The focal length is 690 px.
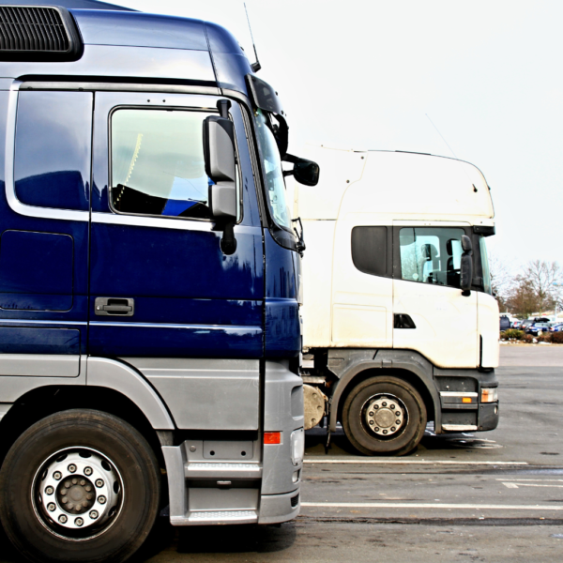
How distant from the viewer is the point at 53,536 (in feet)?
13.4

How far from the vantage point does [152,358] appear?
423 cm

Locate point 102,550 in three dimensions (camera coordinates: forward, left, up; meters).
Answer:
(4.10, 1.07, -1.61)

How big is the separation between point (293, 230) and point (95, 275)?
5.16 ft

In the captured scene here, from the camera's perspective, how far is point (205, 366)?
4250mm

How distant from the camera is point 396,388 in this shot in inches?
321

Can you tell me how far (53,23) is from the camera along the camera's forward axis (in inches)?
173

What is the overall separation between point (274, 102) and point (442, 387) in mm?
4687

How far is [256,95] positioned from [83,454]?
2.53 m

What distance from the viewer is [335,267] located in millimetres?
8273

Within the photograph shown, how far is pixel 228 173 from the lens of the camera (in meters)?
4.12

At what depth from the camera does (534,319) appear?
69.9 metres

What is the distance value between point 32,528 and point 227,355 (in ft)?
5.06

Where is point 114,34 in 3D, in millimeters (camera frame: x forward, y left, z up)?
(4441, 1085, 1602)

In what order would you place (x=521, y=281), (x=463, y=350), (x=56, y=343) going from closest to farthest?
(x=56, y=343), (x=463, y=350), (x=521, y=281)

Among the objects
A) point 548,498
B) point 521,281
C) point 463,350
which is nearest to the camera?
point 548,498

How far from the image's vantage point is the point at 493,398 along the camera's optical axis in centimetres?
817

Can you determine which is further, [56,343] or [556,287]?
[556,287]

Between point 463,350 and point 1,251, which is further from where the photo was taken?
point 463,350

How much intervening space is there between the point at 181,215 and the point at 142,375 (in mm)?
1025

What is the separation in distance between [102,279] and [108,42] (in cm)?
154

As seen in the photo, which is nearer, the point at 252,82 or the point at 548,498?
the point at 252,82

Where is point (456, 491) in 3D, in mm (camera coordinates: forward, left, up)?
(6562, -1676, -2008)
